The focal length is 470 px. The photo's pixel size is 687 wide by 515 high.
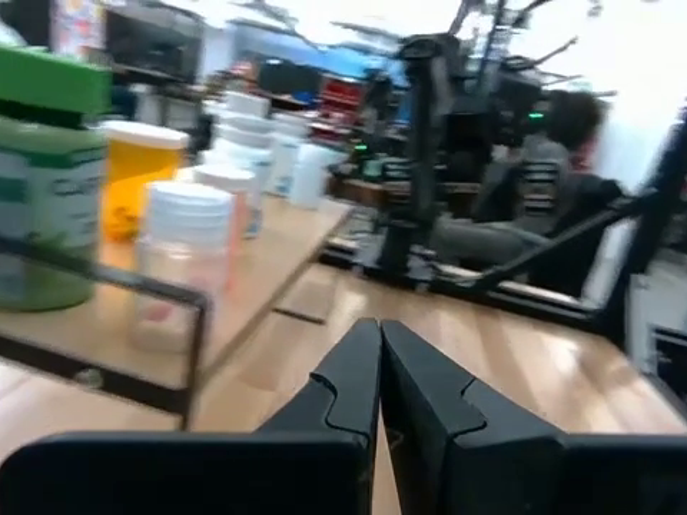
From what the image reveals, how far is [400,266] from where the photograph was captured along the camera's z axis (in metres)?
0.77

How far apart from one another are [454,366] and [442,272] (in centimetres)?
71.8

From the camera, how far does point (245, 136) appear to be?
0.46 metres

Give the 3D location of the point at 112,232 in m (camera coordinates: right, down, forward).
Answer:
(-0.138, -0.015, 0.275)

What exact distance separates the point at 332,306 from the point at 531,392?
26.6 cm

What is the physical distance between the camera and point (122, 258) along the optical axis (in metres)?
0.26

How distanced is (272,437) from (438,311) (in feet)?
2.23

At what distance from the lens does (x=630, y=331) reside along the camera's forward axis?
0.69m

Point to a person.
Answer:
(570, 136)

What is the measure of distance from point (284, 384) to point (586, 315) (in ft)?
1.87

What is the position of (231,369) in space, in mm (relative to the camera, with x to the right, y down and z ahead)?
(-107, 107, 441)

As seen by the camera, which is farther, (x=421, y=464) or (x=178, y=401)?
(x=178, y=401)

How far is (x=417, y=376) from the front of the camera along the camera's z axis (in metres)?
0.07

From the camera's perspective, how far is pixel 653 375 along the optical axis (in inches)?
25.46

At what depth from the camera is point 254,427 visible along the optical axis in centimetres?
37.3

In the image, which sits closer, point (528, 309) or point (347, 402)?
point (347, 402)

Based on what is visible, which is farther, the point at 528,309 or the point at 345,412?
the point at 528,309

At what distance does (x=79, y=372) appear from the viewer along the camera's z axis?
17.3 centimetres
